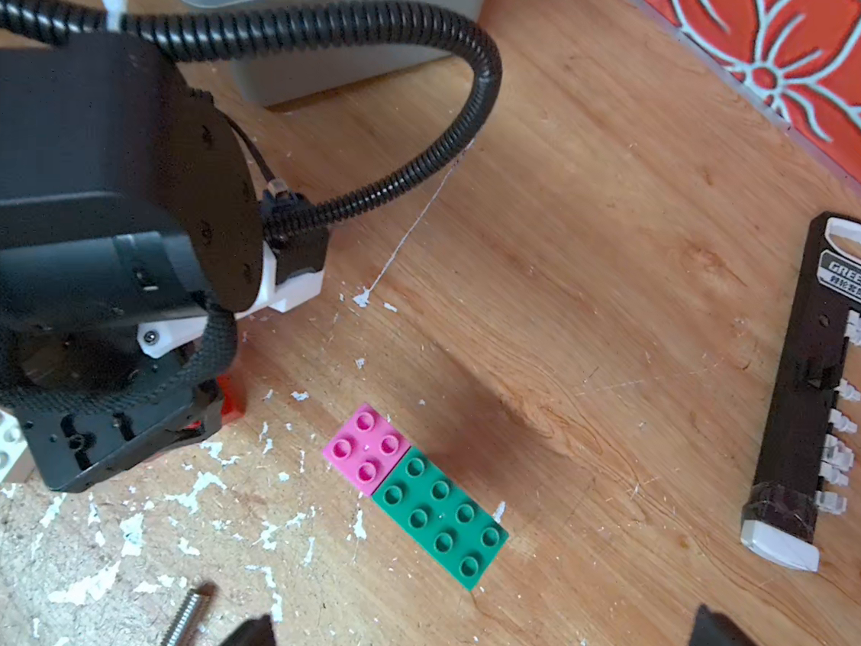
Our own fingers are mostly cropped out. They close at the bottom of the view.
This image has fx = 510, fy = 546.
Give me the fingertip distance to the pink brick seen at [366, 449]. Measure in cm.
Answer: 16.8 cm
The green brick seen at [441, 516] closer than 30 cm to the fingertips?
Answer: Yes
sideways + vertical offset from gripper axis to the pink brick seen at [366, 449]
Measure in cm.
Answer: Left by 6.0 cm and down by 6.5 cm
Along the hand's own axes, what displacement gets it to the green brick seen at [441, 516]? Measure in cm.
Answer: Left by 2.3 cm, down by 9.1 cm and forward by 12.8 cm
